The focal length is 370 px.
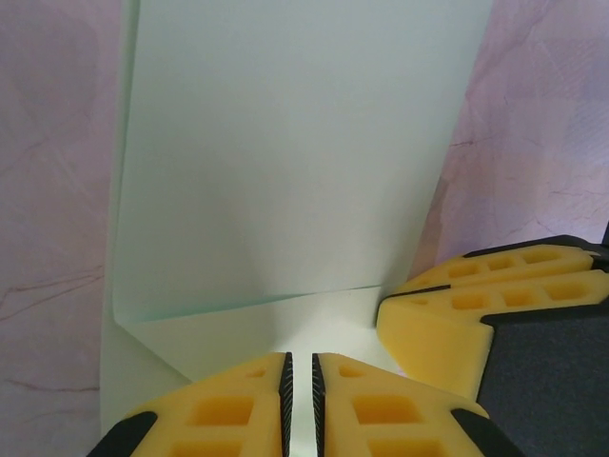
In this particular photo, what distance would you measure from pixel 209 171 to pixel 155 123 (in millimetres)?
14

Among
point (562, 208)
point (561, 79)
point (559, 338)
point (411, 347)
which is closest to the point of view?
point (559, 338)

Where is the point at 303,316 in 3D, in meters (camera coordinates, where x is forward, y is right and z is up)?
(0.106, 0.001, -0.025)

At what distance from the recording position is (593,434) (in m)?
0.091

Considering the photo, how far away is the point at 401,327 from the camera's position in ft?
0.379

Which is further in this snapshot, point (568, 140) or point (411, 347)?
point (568, 140)

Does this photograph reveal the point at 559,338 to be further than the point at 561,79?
No

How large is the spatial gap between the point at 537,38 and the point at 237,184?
0.427 ft

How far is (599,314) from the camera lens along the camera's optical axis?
8.4 centimetres

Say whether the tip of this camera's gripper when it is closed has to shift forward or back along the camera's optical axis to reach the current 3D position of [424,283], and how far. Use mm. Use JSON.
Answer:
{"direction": "forward", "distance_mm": 34}

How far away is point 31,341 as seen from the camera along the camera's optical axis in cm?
6.6

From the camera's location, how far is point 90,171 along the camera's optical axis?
0.063 meters

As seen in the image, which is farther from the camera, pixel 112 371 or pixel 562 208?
pixel 562 208

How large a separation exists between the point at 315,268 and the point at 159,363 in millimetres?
45

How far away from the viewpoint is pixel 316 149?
9.1cm

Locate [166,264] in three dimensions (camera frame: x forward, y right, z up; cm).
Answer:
(7.6, -2.7, -0.7)

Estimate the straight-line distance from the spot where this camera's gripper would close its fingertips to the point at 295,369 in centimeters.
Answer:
2.0

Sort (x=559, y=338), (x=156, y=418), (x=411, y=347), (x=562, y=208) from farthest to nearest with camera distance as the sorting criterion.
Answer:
(x=562, y=208) > (x=411, y=347) > (x=559, y=338) > (x=156, y=418)

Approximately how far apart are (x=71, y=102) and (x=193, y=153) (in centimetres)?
2.2

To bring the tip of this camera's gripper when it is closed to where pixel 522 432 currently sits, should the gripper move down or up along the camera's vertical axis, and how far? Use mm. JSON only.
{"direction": "down", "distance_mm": 17}

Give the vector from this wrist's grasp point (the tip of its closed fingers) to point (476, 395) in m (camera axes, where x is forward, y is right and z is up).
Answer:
(0.004, 0.045, -0.008)

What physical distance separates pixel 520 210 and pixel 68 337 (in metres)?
0.180

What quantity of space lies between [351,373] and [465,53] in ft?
0.328

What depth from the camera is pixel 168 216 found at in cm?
7.4

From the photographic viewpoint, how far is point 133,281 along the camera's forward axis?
2.89 inches

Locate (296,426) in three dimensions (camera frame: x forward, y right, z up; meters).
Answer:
(0.120, -0.001, -0.063)

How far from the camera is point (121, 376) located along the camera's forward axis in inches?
3.06
